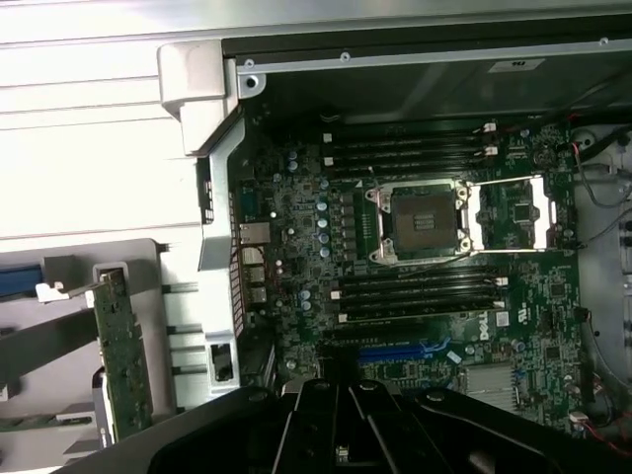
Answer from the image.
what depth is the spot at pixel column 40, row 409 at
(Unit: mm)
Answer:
approximately 364 mm
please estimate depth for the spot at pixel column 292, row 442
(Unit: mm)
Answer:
approximately 79 mm
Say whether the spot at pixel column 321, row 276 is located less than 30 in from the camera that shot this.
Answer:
yep
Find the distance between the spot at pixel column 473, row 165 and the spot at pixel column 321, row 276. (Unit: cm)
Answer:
approximately 16.9 cm
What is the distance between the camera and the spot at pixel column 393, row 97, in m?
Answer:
approximately 0.288 m
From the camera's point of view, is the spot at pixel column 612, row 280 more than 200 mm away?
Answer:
yep
